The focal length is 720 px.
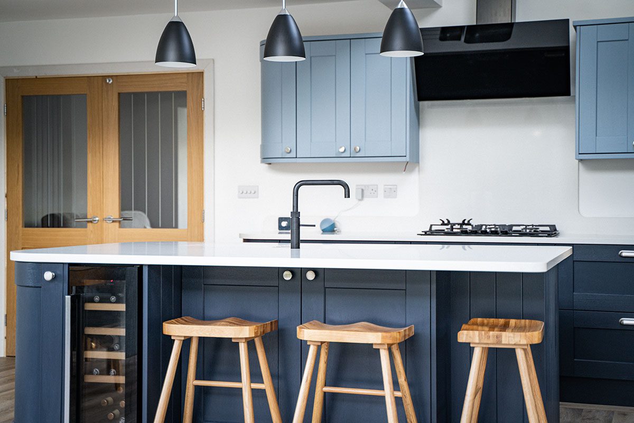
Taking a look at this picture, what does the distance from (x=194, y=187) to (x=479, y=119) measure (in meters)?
2.02

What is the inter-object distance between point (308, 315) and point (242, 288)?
29 centimetres

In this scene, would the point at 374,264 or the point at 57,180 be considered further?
the point at 57,180

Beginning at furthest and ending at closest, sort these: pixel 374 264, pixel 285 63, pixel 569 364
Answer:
pixel 285 63, pixel 569 364, pixel 374 264

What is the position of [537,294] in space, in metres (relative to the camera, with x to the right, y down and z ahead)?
(0.78, 0.29, 2.56)

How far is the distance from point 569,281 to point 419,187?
119 cm

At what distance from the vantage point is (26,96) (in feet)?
17.4

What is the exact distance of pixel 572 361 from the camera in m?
3.84

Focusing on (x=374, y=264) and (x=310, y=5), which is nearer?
(x=374, y=264)

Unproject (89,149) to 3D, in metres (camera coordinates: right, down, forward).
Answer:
(-1.66, -0.45, 5.21)

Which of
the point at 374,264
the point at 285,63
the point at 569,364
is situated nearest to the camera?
the point at 374,264

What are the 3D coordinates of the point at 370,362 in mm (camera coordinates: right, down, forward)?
(194, 550, 2617)

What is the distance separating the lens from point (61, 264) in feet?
8.64

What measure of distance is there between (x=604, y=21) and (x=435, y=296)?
90.7 inches

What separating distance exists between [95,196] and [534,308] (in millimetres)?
3599

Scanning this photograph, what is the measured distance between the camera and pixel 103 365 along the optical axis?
2635mm

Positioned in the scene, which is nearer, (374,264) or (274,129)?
(374,264)

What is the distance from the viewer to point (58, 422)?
2.62 m

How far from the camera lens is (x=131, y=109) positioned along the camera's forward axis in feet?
17.0

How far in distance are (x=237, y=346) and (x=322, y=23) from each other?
2.75m

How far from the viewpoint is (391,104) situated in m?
4.36

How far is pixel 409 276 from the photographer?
2.55 meters

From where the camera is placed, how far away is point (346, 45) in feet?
14.6
